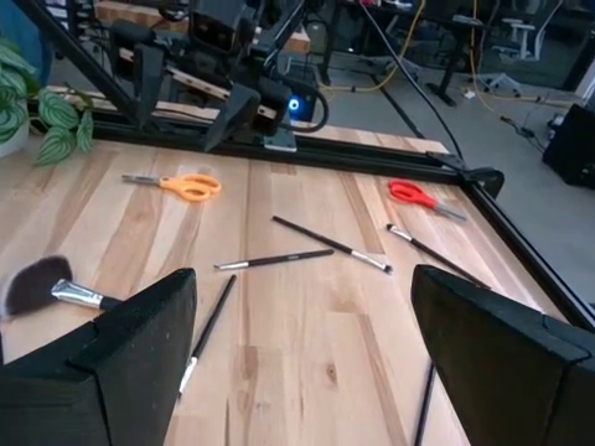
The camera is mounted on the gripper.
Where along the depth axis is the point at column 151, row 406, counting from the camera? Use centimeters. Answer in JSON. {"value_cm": 7.7}
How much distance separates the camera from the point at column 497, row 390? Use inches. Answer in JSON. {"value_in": 3.2}
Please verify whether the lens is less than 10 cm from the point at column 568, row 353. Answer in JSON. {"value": true}
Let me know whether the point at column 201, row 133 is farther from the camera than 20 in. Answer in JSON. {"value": true}
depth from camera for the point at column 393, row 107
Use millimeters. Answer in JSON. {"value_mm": 3978}
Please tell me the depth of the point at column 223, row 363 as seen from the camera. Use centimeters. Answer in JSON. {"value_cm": 32.1}
